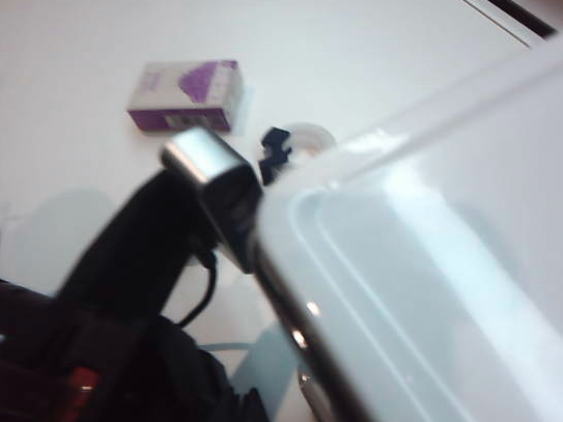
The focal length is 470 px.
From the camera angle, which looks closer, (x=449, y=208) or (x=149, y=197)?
(x=449, y=208)

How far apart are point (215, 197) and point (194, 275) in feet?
0.44

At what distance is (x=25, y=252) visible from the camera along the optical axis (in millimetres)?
320

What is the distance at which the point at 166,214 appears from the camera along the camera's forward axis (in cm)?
17.2

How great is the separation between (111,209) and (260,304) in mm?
135

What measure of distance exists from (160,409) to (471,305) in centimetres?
10.3

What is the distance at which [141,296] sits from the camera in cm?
15.9

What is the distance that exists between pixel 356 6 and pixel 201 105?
18.7cm

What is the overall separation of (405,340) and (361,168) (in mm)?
43

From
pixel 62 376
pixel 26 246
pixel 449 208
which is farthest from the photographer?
pixel 26 246

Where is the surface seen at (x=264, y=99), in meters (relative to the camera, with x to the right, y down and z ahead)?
(-0.013, -0.088, 0.375)

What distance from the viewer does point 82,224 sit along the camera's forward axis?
326mm

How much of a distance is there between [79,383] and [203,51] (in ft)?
1.16

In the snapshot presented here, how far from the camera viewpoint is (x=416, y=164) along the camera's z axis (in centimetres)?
11.1

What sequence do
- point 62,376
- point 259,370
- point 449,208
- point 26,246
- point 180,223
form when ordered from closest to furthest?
point 449,208 → point 62,376 → point 180,223 → point 259,370 → point 26,246

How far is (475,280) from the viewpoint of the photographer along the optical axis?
0.300 feet

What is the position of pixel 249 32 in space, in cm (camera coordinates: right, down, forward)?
(-2.9, -16.1, 43.3)

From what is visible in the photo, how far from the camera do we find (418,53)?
37.6 centimetres

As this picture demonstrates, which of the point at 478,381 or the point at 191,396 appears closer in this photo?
the point at 478,381

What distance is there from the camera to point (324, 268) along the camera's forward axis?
0.10 meters

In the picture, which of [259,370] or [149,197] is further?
[259,370]

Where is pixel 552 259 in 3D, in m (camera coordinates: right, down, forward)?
(0.053, 0.010, 0.091)

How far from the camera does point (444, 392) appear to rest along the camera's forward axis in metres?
0.08
